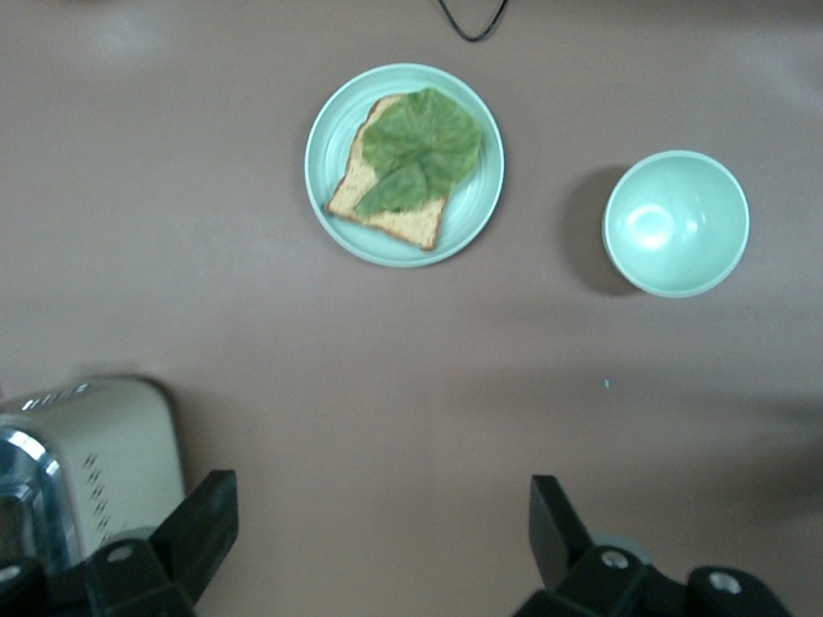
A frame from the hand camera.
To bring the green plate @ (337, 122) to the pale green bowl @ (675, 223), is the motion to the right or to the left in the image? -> right
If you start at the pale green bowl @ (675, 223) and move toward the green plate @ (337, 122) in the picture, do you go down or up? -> up
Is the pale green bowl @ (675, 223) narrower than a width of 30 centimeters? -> yes
